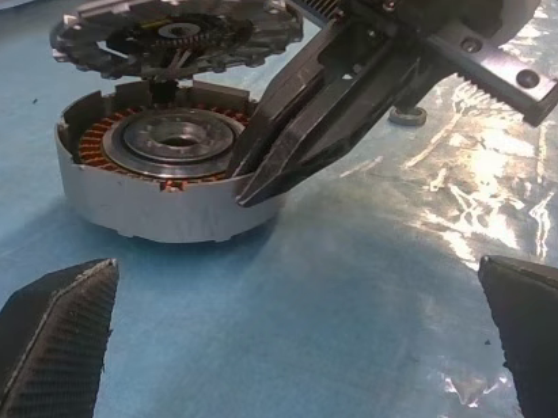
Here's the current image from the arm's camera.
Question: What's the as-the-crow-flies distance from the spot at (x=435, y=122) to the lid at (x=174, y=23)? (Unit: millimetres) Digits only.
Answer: 177

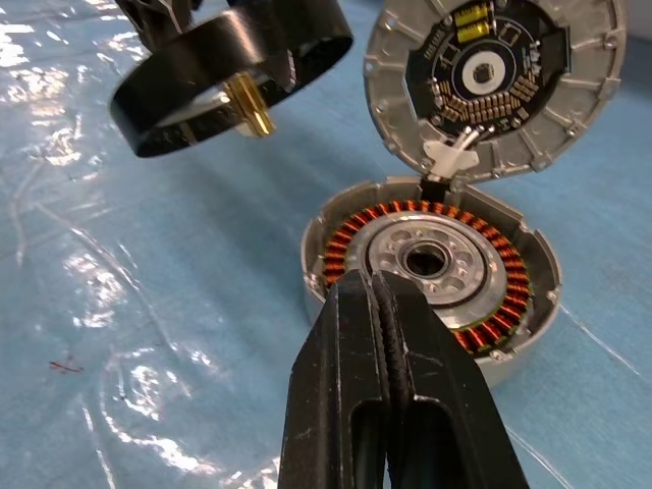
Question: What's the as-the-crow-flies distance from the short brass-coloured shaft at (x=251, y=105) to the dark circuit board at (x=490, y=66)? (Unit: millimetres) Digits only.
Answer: 95

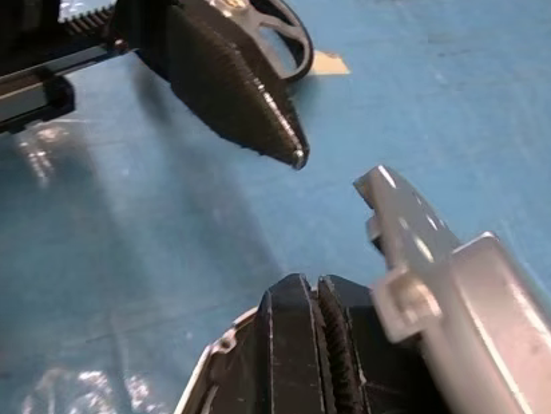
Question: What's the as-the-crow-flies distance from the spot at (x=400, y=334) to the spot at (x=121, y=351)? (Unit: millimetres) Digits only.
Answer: 103

